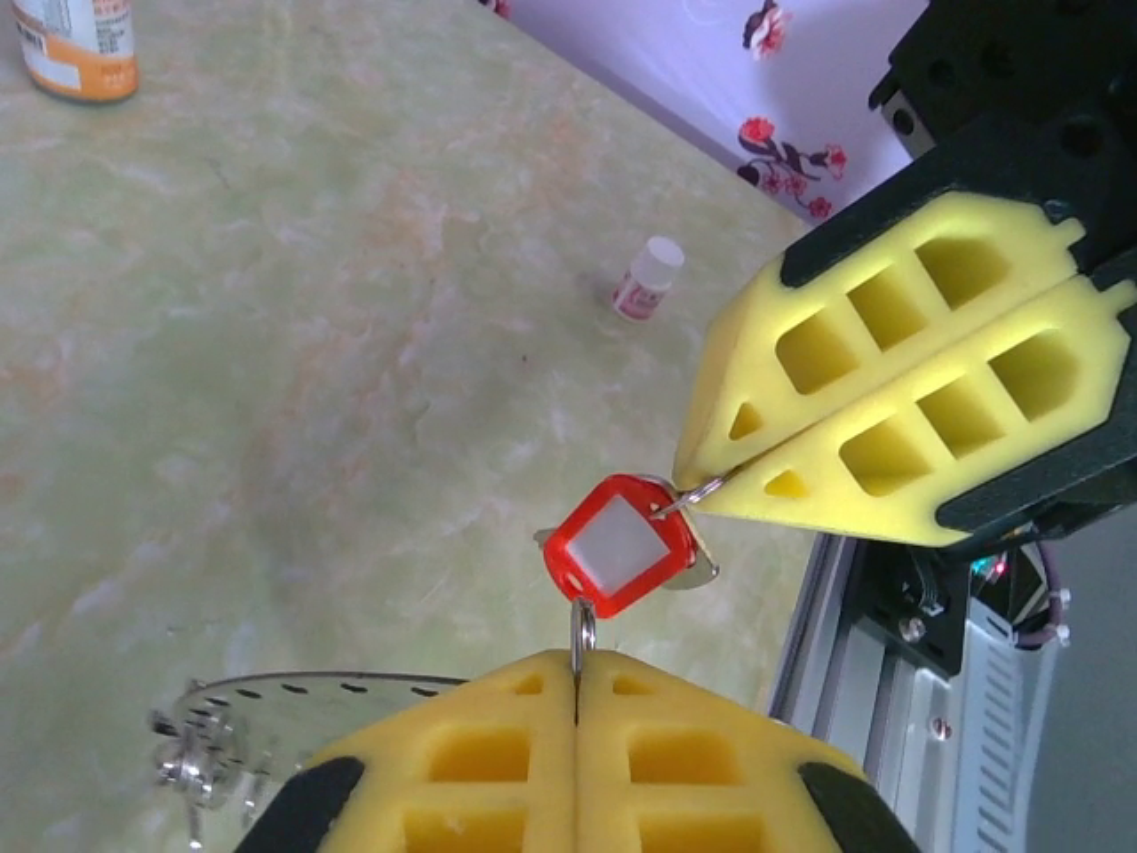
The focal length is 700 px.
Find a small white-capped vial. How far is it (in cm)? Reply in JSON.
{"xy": [649, 279], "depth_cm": 42.8}
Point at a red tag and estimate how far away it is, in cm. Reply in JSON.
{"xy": [615, 546], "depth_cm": 12.5}
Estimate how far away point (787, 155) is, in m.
0.653
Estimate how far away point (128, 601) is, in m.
0.256
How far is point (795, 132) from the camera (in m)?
0.637
